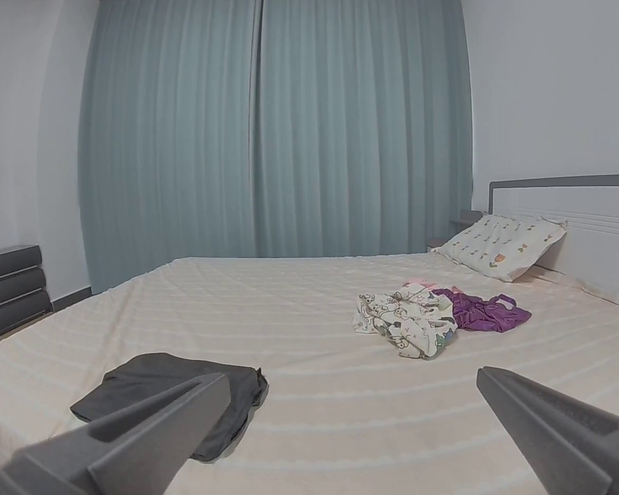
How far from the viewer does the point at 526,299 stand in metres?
0.75

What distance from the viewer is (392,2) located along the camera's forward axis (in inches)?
62.27

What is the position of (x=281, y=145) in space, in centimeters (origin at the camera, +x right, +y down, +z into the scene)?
(-20.8, -71.5, 185.8)

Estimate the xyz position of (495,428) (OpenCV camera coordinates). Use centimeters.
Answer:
(28.2, 29.0, 32.1)

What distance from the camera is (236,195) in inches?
76.78

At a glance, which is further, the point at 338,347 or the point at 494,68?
the point at 494,68

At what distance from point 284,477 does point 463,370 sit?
404mm

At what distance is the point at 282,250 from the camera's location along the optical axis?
6.524 feet

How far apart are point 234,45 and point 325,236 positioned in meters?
1.62

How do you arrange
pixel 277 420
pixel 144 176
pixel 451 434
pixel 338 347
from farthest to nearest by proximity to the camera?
pixel 144 176, pixel 338 347, pixel 277 420, pixel 451 434

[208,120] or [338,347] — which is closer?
[338,347]

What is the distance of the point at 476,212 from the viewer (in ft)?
5.47

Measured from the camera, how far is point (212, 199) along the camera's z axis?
6.489 ft

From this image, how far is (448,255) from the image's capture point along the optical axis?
1427mm

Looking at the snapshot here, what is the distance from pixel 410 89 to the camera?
1707mm

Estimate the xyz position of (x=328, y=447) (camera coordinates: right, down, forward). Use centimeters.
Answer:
(2.1, 29.4, 34.8)

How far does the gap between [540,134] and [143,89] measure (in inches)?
109.12

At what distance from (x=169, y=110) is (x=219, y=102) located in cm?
42.4

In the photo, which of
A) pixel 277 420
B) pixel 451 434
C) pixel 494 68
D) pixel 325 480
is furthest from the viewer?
pixel 494 68

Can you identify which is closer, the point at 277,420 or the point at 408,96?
the point at 277,420

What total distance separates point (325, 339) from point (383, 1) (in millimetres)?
2362

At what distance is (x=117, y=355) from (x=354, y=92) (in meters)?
1.95

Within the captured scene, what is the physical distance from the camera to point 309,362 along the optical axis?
22.90 inches
